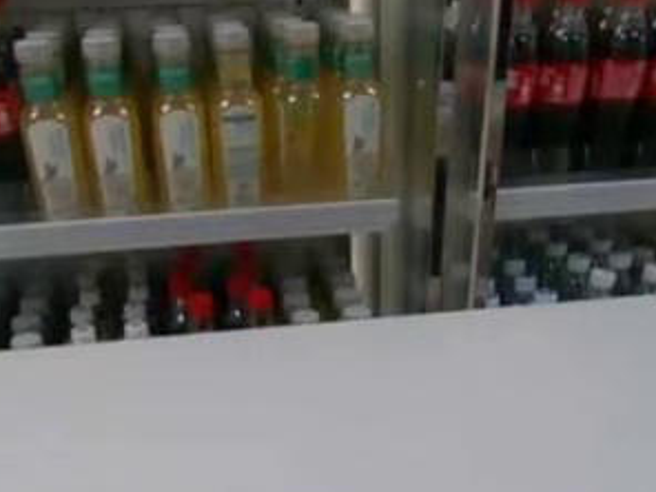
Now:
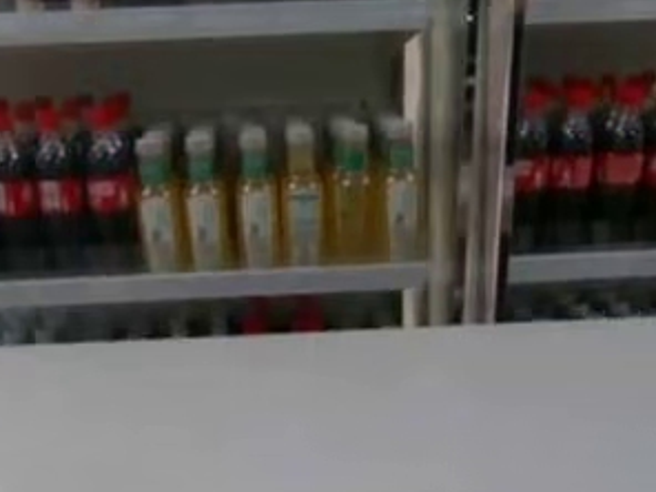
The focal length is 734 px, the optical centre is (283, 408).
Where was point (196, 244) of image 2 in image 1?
[103, 181]
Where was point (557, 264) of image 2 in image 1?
[543, 198]
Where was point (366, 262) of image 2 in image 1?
[320, 199]
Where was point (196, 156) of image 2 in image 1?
[96, 64]
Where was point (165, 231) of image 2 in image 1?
[62, 165]
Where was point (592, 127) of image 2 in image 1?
[589, 28]
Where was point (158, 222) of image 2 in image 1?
[52, 153]
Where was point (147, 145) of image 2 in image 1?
[30, 49]
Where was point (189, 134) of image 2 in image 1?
[86, 34]
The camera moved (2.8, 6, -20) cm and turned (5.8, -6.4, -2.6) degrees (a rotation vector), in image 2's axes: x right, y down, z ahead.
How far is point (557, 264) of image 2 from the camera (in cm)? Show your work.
Same point in image 1: (543, 198)
Lens distortion: small
Without the rotation = (543, 198) rotated by (-5.8, 6.4, 2.6) degrees = (640, 282)
Parallax in x = 640 - 557 = 83 px
Pixels from centre = 640 - 283 = 357 px
Depth = (focal length * move right - pixels from centre * move ahead) / parallax = (734 * 2.8 - 357 * (-20)) / 83 = (2055.2 - (-7140)) / 83 = 9195.2 / 83 = 110.8 cm
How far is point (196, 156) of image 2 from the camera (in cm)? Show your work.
Same point in image 1: (96, 64)
Lens distortion: small
Without the rotation = (96, 64) rotated by (-5.8, 6.4, 2.6) degrees = (200, 151)
Parallax in y = 151 - 156 = -5 px, too small to triangulate
Depth ~ 104.8 cm
